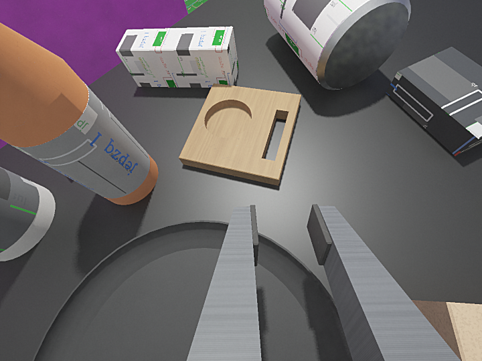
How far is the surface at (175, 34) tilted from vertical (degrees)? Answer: 90
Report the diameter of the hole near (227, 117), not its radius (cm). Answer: 4
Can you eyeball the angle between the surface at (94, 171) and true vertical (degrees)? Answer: 0
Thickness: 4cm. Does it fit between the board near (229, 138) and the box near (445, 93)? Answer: yep
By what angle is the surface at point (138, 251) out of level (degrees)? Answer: 36
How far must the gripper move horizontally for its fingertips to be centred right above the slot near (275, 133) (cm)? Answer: 8
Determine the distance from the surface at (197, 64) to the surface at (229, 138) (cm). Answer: 8
